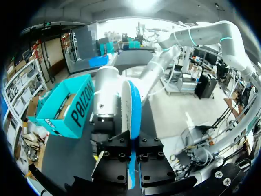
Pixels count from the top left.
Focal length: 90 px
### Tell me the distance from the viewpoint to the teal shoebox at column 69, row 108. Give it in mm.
299 mm

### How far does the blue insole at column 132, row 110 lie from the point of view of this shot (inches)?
3.7 in

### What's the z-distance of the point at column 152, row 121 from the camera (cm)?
44.5 cm

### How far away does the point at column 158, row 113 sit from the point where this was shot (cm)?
144.0 cm

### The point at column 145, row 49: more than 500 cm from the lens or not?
No

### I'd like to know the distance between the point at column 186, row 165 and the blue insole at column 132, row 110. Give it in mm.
1136 mm

